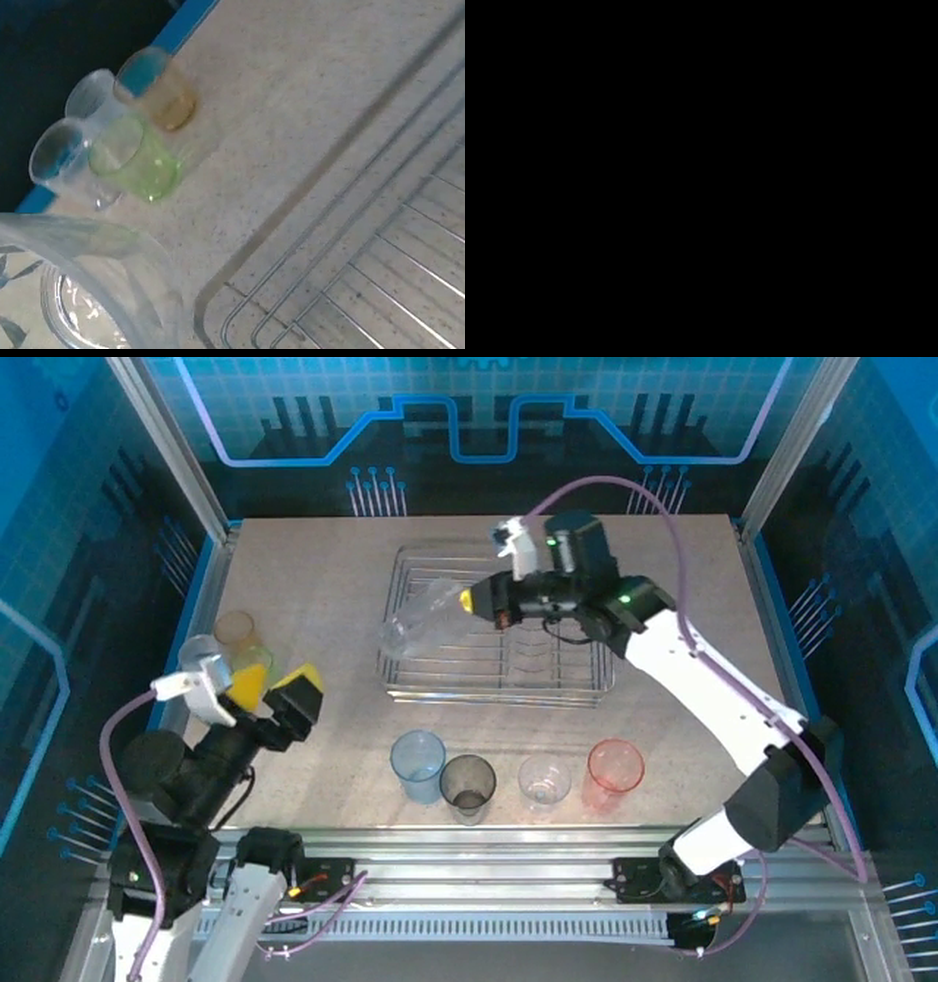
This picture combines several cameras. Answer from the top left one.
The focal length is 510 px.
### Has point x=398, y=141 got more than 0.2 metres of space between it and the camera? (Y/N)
Y

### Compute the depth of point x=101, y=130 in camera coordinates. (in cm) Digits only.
56.6

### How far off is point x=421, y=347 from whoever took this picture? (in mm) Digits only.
364

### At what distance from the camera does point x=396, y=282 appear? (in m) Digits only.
0.396

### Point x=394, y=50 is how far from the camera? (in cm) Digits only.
50.8

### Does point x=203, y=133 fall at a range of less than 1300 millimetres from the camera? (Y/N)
Y

